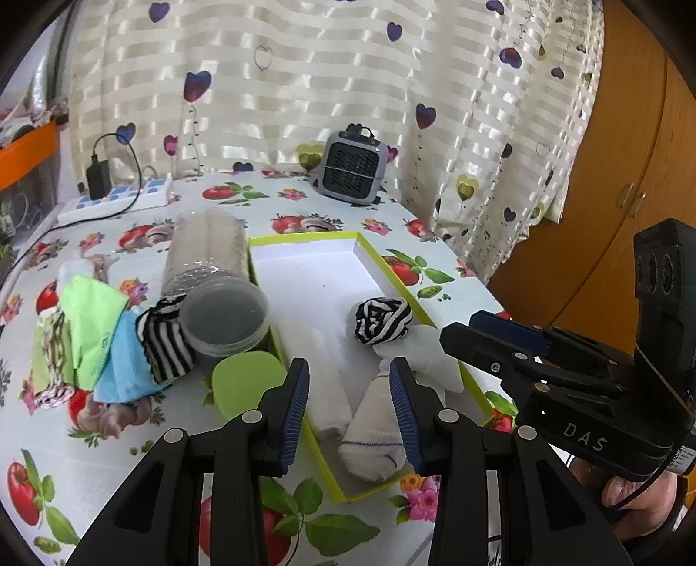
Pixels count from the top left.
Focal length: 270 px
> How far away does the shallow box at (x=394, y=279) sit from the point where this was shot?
about 30.6 centimeters
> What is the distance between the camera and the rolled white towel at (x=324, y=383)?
about 19.0 centimeters
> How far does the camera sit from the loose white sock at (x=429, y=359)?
about 21.2 centimeters
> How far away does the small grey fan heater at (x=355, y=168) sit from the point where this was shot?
about 45.4 centimeters
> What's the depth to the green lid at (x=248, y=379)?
about 14.9 centimeters
